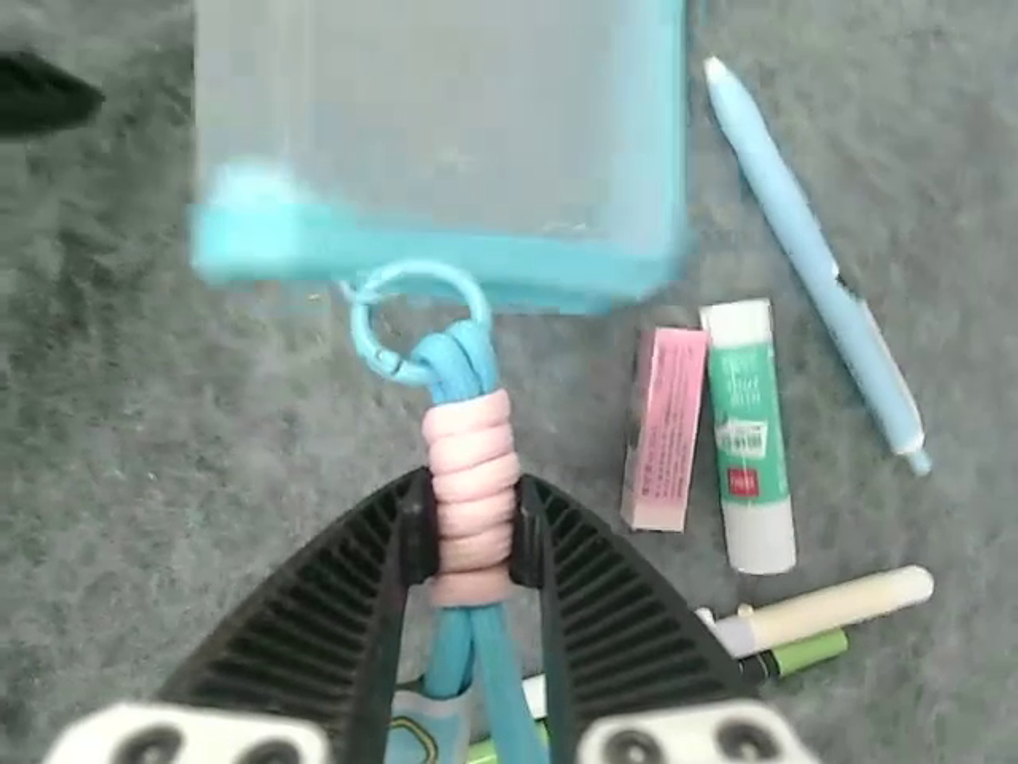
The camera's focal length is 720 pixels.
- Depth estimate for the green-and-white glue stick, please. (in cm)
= 21
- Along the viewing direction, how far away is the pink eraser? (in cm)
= 21
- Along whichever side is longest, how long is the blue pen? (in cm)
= 15
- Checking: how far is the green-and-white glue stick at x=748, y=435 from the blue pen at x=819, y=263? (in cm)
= 6
